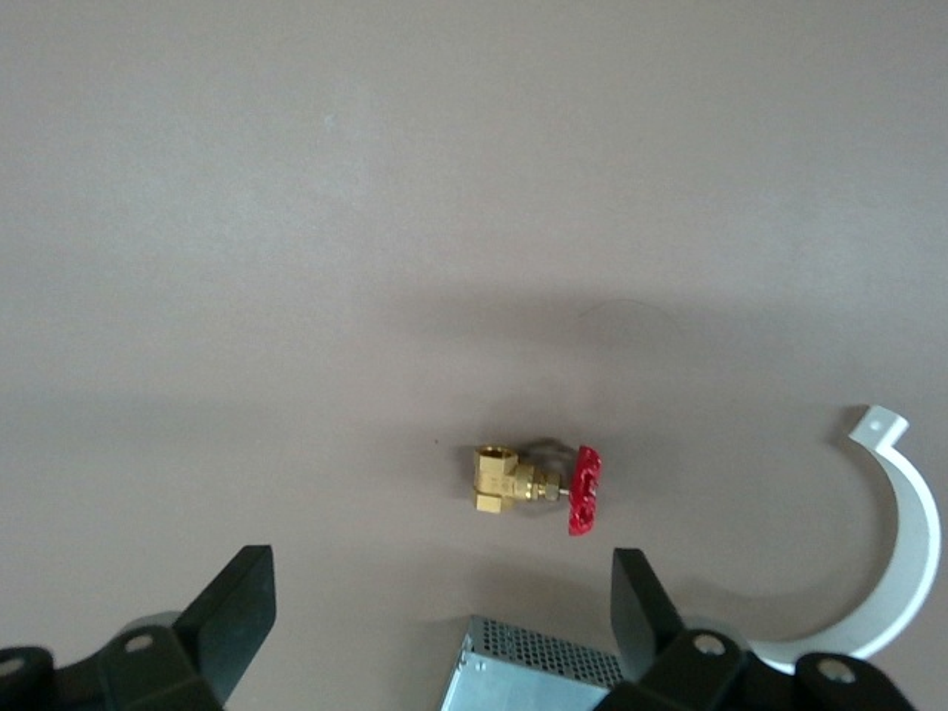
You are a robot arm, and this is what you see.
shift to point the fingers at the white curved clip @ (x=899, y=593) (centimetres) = right: 27.8; down: 10.2
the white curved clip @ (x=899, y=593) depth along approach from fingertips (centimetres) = 19.1
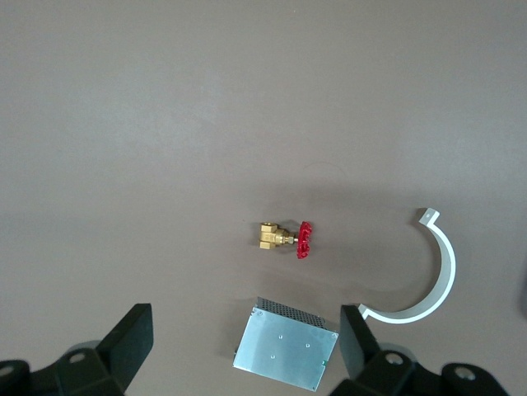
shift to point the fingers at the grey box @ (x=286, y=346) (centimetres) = right: 3.9; down: 17.2
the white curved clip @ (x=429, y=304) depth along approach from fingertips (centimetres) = 30.0
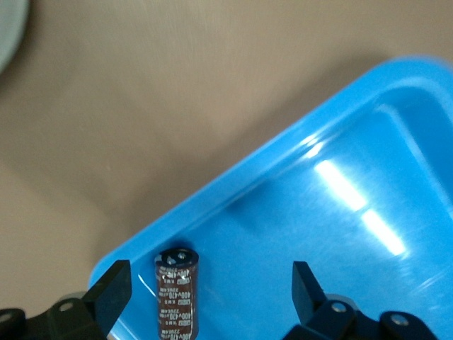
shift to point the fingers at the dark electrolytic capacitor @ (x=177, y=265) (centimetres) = left: 2.3; up: 0.1
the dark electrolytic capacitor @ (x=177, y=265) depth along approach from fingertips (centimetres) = 1.4
